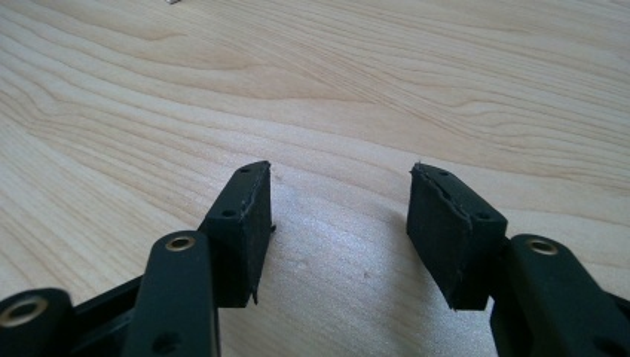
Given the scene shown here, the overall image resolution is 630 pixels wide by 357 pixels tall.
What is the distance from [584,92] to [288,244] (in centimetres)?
14.9

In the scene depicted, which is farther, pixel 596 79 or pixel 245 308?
pixel 596 79

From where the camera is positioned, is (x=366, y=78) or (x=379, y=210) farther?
(x=366, y=78)

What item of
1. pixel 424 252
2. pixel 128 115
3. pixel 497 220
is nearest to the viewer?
pixel 497 220

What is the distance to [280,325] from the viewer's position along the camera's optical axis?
0.092 metres

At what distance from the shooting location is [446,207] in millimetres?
73

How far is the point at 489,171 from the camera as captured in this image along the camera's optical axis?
0.396 ft

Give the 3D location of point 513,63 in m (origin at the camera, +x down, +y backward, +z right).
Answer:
(-0.057, -0.157, 0.098)

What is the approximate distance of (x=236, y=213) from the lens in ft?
0.230

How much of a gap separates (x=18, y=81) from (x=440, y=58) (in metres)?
0.200

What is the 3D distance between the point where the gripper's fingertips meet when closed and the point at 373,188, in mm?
14

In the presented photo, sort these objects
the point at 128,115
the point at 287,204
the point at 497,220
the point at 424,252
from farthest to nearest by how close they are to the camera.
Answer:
the point at 128,115
the point at 287,204
the point at 424,252
the point at 497,220

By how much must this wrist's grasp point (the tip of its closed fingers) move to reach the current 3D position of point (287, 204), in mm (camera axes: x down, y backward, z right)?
(1, -1, -18)

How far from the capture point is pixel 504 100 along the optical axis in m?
0.142

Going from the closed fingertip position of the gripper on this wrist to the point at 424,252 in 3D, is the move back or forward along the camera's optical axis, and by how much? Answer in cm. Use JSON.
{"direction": "back", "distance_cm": 2.0}

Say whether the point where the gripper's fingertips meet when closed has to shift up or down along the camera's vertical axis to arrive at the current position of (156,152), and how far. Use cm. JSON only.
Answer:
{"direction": "up", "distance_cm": 1.9}

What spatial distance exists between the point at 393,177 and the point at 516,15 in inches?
5.52

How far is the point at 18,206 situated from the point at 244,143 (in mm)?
81

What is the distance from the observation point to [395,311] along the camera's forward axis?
0.308 feet

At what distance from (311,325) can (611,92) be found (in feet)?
0.541

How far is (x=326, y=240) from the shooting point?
0.106 meters

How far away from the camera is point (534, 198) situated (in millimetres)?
114

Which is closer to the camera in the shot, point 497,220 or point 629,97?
point 497,220

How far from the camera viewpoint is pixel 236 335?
0.295ft

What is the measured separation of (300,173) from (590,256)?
0.326 ft

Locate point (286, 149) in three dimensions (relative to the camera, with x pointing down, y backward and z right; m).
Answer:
(-0.012, -0.127, -0.011)

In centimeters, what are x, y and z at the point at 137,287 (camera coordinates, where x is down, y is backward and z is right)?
(2.2, -6.6, -3.6)
